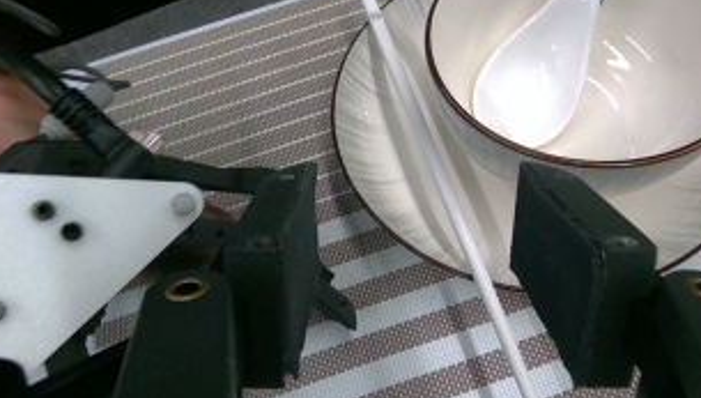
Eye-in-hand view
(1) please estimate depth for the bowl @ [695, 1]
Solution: around 18.1 cm
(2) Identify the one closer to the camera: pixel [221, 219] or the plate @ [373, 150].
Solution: pixel [221, 219]
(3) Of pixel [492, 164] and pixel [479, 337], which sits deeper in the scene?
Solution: pixel [479, 337]
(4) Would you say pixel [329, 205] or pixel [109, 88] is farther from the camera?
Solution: pixel [329, 205]
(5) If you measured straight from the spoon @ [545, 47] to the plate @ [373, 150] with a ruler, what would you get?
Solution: around 8.8 cm
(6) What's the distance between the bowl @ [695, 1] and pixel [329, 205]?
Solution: around 17.4 cm
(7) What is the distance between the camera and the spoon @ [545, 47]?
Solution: around 20.8 cm
